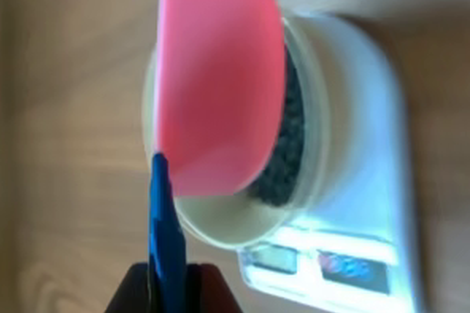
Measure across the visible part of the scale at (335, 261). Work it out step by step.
Physical span: about 18.1 cm
Opposite edges: (325, 308), (390, 68)
Apparent span = sqrt((390 - 325)^2 + (308 - 68)^2) = 249 px
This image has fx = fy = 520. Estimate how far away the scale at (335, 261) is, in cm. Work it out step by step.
Depth = focal length * physical span / apparent span = 520 * 18.1 / 249 = 37.8 cm
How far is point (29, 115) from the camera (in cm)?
94.0
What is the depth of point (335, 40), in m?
0.34
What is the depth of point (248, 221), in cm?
35.7
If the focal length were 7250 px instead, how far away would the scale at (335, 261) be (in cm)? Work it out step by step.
Depth = focal length * physical span / apparent span = 7250 * 18.1 / 249 = 527.0 cm
